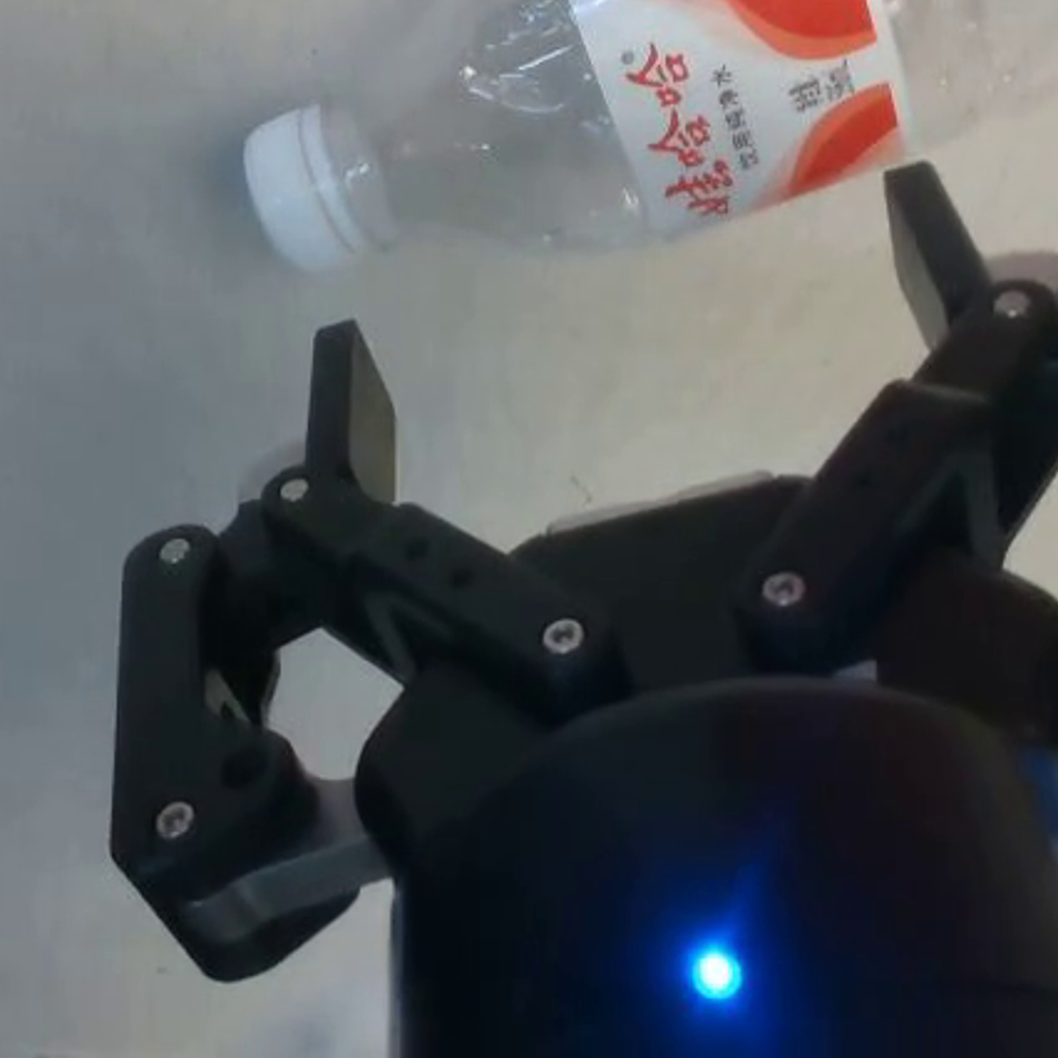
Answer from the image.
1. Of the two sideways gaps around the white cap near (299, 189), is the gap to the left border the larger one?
No
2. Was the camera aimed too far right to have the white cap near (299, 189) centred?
Yes
